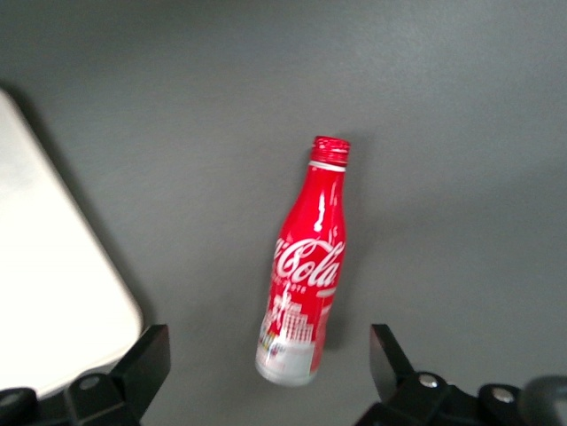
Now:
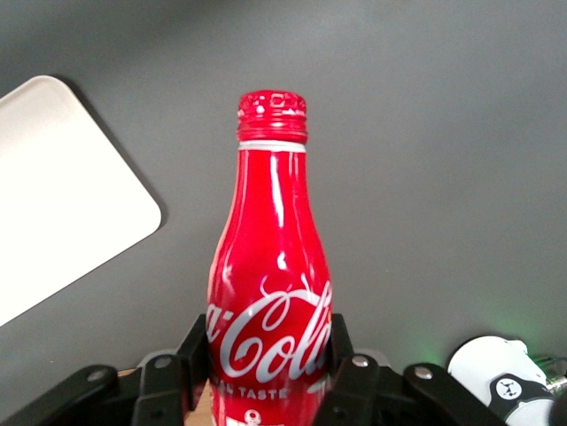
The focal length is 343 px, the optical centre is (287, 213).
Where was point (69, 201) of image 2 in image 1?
[0, 290]
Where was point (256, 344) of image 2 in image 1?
moved
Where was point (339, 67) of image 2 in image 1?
[499, 83]
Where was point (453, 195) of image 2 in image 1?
out of view
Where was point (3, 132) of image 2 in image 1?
out of view
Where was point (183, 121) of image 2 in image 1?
[197, 169]
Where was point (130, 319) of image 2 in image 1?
out of view
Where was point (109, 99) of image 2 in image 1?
[77, 127]
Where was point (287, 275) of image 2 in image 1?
moved
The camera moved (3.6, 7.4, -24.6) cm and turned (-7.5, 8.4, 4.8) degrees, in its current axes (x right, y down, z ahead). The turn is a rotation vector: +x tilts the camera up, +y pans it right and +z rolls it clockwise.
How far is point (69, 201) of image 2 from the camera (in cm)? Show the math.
In image 1: (0, 290)
Lens distortion: small
With the camera's turn undone = (0, 290) rotated by (7.5, -8.4, -4.8) degrees = (-81, 280)
Disparity in x = -81 - 69 = -150 px
Pixels from centre = -81 - 287 = -368 px
Depth = (focal length × move right - pixels from centre × move ahead) / disparity = (343 × 3.6 - (-368) × (-24.6)) / (-150) = (1234.8 - 9052.8) / (-150) = -7818 / (-150) = 52.1 cm
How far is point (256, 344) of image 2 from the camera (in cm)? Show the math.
In image 1: it moved, so can't triangulate
Depth ≈ 10.9 cm
